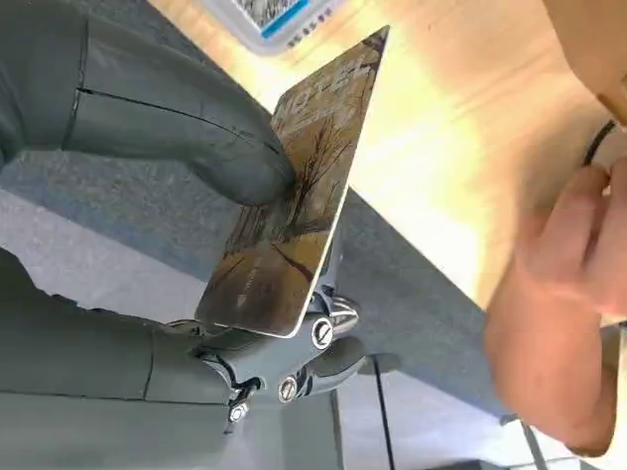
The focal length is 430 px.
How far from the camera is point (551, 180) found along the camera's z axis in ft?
0.942

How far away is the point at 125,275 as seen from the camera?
160.0 centimetres

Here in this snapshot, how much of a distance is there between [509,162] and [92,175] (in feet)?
3.961

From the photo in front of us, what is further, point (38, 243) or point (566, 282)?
point (38, 243)

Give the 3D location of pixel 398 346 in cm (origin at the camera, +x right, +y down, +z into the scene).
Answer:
(44.6, 59.7, 232.8)

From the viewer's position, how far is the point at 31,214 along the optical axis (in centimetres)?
129.5

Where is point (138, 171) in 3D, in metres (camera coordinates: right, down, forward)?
(-0.507, -0.185, 1.203)

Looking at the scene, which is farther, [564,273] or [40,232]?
[40,232]

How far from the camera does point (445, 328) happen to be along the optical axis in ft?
7.259

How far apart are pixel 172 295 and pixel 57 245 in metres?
0.494

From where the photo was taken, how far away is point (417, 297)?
193.3 cm

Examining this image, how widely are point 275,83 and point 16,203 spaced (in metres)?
1.378

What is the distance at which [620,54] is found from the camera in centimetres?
15.1

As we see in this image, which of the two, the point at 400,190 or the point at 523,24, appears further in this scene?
the point at 400,190

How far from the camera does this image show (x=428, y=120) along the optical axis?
239 millimetres

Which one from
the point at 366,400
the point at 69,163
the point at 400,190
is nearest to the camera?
the point at 400,190

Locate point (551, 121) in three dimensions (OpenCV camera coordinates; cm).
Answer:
(13.2, -6.3, 25.0)

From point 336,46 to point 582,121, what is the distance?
151 millimetres

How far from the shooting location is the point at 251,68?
0.204 metres

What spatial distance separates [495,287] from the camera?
0.381m

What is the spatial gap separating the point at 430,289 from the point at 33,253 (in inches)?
61.59

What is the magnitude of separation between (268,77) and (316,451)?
1.145 m

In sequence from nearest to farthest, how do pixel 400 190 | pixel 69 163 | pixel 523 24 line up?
1. pixel 523 24
2. pixel 400 190
3. pixel 69 163
